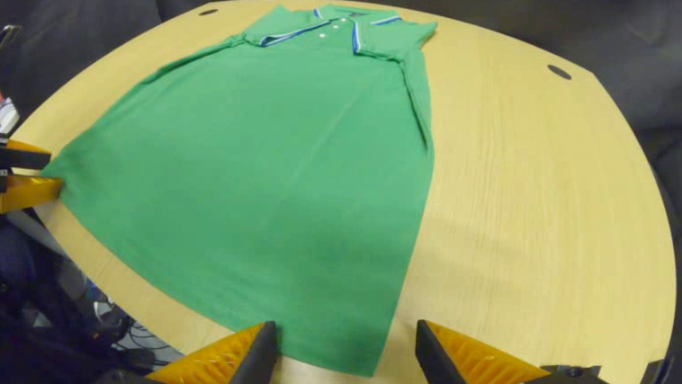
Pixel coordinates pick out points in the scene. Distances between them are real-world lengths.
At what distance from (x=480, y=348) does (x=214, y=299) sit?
6.16 inches

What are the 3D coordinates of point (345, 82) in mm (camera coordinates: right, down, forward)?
(4, -141, 306)

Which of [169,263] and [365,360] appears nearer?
[365,360]

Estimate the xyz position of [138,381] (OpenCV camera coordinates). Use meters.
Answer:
(-0.071, 0.073, 0.058)

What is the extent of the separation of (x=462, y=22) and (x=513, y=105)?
0.408 meters

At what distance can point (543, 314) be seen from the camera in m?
0.148

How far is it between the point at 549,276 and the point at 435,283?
9.7 cm

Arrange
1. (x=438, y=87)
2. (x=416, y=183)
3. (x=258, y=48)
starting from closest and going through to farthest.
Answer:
(x=416, y=183), (x=438, y=87), (x=258, y=48)

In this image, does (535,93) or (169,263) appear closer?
(169,263)

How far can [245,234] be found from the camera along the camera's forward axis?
0.189m

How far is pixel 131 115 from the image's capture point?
0.281m

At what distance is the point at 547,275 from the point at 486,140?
0.154m

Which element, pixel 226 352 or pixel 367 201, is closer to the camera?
pixel 226 352

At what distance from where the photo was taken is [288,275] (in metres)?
0.171

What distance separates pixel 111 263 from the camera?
171mm

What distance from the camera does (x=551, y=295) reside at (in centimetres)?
15.7

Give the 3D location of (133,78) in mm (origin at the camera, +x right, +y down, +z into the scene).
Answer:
(-341, -218, 348)

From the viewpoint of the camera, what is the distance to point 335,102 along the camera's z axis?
28.0 cm

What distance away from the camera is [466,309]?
15.6 cm

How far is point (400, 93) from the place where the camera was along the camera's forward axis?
0.964ft

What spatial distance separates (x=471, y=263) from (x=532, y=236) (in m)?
0.064

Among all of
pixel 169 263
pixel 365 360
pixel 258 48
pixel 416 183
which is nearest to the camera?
pixel 365 360

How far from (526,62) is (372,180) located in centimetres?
45.2
